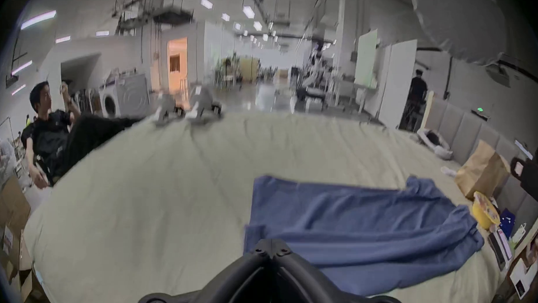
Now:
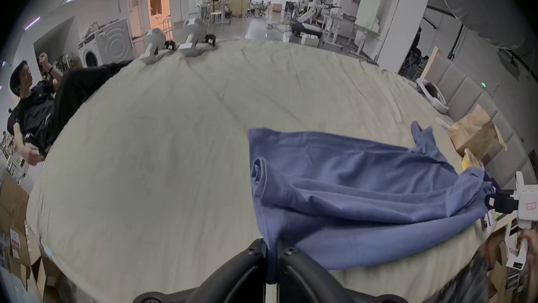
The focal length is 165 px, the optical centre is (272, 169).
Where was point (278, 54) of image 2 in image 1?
[279, 126]
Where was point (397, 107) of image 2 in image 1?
[399, 168]
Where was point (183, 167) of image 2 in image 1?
[170, 249]
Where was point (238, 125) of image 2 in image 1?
[229, 210]
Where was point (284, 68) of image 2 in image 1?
[282, 142]
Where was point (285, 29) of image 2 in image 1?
[291, 94]
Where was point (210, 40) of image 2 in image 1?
[216, 109]
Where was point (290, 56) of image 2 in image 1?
[290, 127]
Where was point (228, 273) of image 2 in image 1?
on the gripper
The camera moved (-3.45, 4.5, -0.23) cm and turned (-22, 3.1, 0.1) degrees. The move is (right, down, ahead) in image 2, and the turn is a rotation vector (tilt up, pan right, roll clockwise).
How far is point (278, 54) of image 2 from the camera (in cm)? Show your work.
Same point in image 1: (279, 126)
Lens distortion: too large to triangulate
Depth by eye: about 61.2 cm
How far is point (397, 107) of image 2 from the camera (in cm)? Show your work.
Same point in image 1: (399, 168)
Lens distortion: too large to triangulate
Depth by eye: about 49.9 cm
